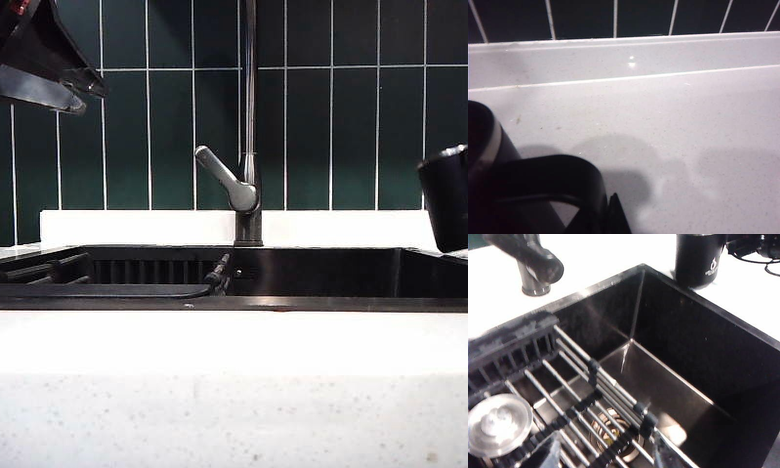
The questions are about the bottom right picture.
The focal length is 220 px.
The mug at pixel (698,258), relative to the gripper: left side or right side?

Right

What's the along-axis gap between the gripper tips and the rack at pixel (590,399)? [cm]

19.9 cm

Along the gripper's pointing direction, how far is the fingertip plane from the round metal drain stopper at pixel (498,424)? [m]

0.139 m

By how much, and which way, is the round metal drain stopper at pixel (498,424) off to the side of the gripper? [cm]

15.9 cm left

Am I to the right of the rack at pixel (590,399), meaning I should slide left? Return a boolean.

True

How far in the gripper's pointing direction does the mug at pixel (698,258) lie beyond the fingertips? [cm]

37.4 cm

